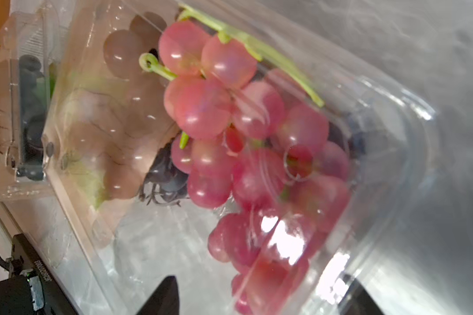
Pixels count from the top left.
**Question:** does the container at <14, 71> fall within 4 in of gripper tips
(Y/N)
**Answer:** N

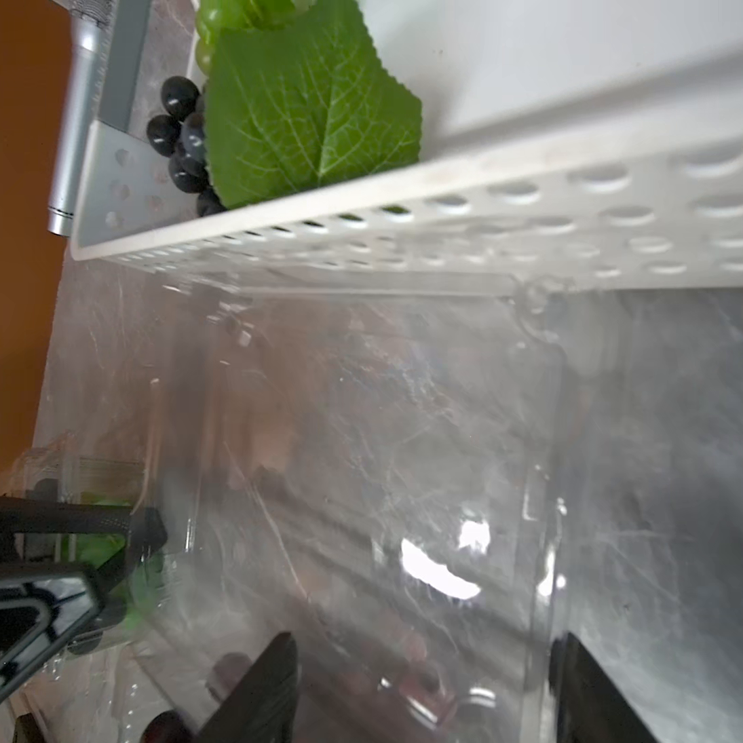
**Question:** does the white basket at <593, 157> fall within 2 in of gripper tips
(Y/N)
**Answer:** N

